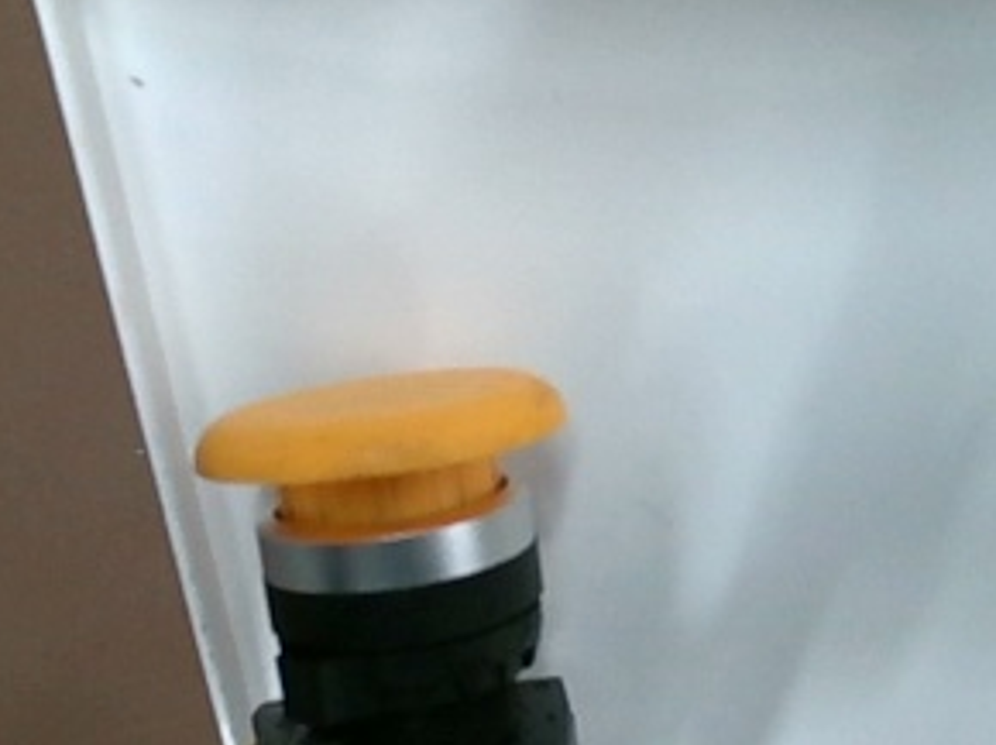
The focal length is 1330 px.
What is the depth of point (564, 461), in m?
0.206
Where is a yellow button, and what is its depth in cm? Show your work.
Position in the image: (372, 458)
Opposite edges: (235, 484), (565, 418)
Size in pixels = sqrt((565 - 235)^2 + (484 - 418)^2) = 337 px
Actual size: about 3.7 cm
Depth = focal length * actual size / size in pixels = 1330 * 3.7 / 337 = 14.6 cm
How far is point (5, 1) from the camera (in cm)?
22.5
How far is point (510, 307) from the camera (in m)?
0.200
